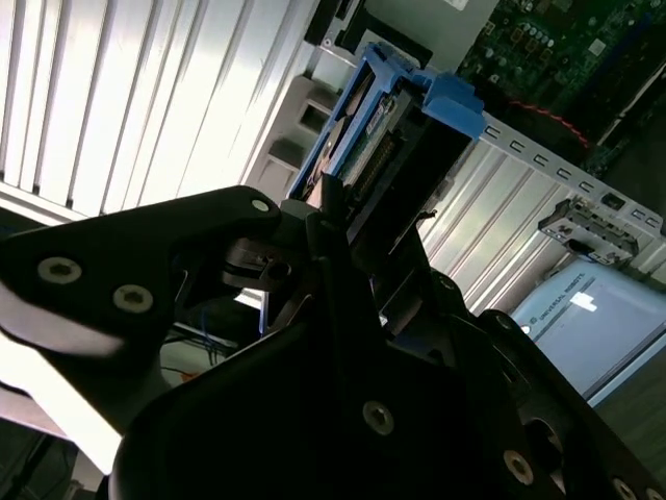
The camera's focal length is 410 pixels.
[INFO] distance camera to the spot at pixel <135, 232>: 82 millimetres
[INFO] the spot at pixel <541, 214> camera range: 505 millimetres
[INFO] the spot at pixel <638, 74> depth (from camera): 358 millimetres
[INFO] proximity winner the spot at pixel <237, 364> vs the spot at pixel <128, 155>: the spot at pixel <237, 364>
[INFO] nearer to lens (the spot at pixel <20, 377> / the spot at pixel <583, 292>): the spot at pixel <20, 377>
